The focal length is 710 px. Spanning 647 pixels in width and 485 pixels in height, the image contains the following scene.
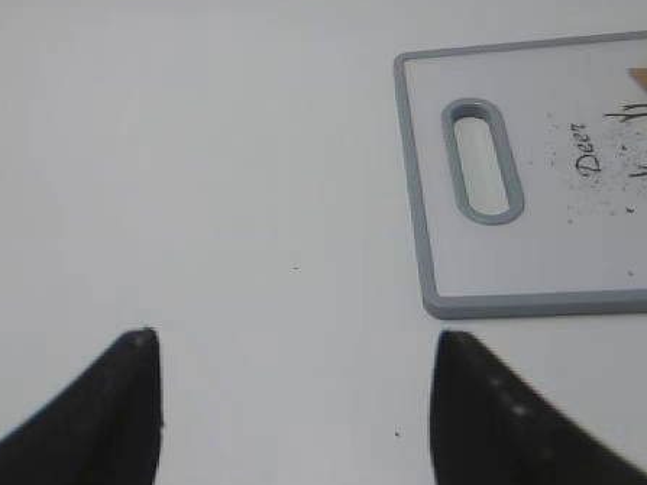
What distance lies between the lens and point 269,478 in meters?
0.355

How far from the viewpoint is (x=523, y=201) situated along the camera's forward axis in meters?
0.439

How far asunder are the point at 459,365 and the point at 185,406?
298 mm

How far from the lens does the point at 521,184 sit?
450mm

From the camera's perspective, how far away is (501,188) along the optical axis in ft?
1.477

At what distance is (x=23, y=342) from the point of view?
0.416m

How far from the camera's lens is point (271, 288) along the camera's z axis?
422mm

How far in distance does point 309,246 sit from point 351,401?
104 mm

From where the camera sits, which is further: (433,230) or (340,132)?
(340,132)

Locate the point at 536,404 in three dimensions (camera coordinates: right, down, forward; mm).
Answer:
(28, 21, 97)

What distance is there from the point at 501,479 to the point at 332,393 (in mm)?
291

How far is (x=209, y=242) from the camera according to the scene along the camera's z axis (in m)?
0.448

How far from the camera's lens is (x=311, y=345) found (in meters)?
0.397

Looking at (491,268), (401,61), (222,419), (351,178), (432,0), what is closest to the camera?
(222,419)

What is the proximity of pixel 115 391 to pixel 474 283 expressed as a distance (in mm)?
334

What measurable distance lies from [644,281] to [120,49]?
1.412ft

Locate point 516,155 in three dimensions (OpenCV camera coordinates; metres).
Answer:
(0.123, -0.056, 0.465)

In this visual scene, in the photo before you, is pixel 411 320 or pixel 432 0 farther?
pixel 432 0

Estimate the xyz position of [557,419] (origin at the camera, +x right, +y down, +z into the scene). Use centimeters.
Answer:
(3.0, 2.2, 9.5)

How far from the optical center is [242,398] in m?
0.382

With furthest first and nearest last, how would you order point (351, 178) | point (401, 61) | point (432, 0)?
point (432, 0) → point (401, 61) → point (351, 178)

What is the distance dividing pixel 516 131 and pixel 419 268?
0.130 m

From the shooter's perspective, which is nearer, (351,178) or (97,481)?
(97,481)
